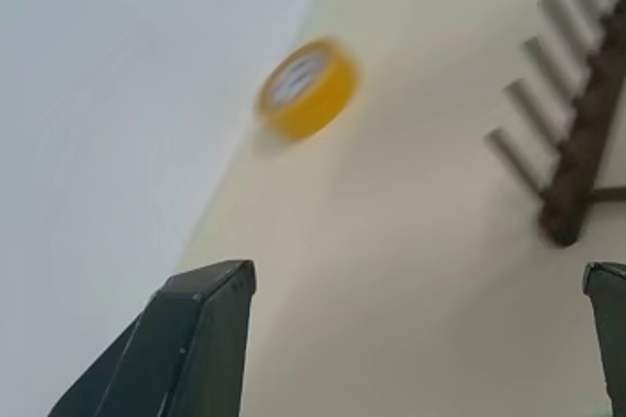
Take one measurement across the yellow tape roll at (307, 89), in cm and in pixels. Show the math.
Actual size ~ 9.9 cm
Opposite edges: (272, 125), (344, 53)
Size in the image = sqrt((344 - 272)**2 + (125 - 53)**2) = 102 px
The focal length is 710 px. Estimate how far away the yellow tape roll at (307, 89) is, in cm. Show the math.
Distance = focal length * actual size / size in the image = 710 * 9.9 / 102 = 68.9 cm
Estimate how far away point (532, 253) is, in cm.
42.9
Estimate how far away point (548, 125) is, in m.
0.480
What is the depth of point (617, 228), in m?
0.401
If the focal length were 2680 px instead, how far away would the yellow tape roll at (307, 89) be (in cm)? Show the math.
Distance = focal length * actual size / size in the image = 2680 * 9.9 / 102 = 260.1 cm
